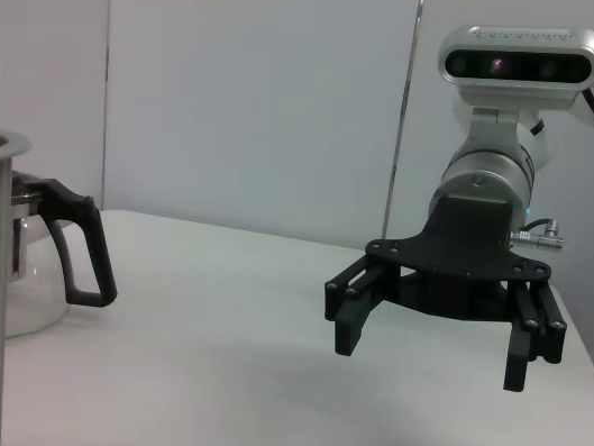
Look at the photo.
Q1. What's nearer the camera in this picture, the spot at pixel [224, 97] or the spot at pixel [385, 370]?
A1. The spot at pixel [385, 370], I think.

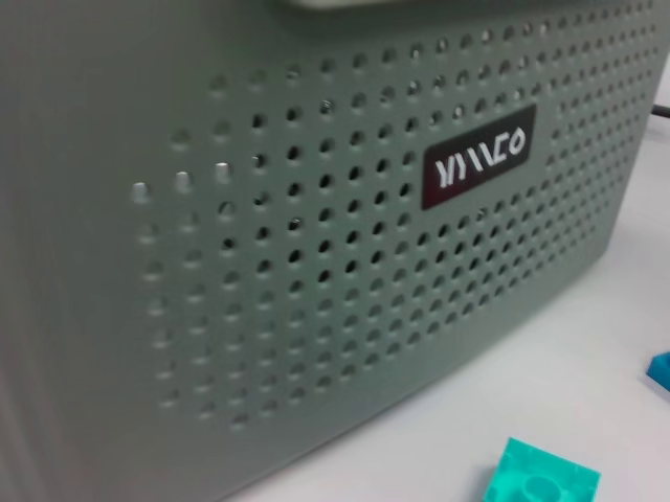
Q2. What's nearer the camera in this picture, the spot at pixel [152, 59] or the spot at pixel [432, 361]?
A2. The spot at pixel [152, 59], I think.

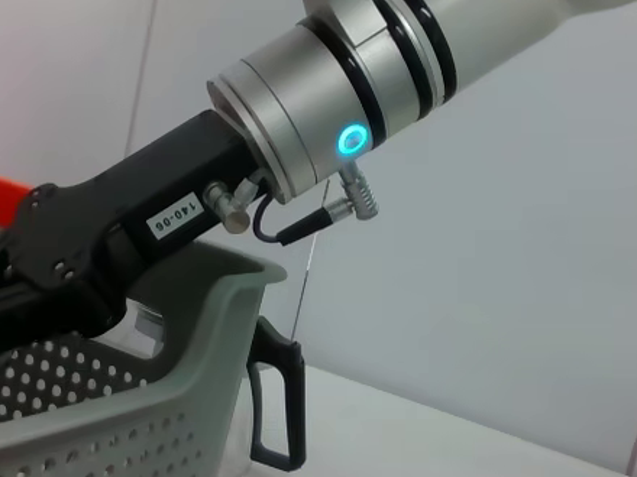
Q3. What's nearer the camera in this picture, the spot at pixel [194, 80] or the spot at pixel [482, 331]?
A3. The spot at pixel [194, 80], I think.

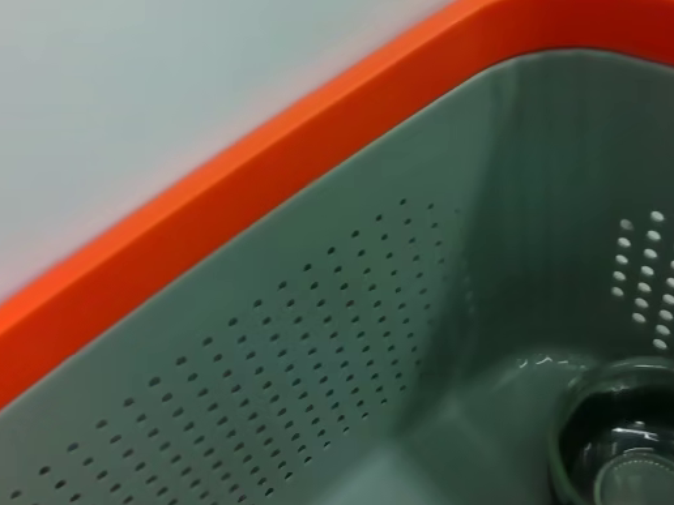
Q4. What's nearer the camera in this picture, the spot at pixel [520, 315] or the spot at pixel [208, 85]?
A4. The spot at pixel [208, 85], I think.

